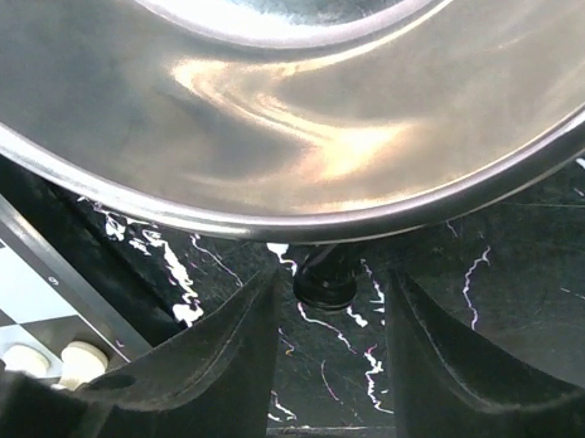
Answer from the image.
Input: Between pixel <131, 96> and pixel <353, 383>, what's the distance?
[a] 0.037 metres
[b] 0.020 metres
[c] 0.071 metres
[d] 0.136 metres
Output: d
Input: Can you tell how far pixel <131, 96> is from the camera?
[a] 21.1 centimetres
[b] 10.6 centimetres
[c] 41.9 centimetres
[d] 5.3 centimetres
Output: b
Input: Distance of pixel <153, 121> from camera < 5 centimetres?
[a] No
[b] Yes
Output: a
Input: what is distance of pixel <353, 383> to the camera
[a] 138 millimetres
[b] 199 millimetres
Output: b
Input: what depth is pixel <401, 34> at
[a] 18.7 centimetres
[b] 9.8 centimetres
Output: b
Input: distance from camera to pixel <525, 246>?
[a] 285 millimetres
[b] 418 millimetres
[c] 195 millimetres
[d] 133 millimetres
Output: d
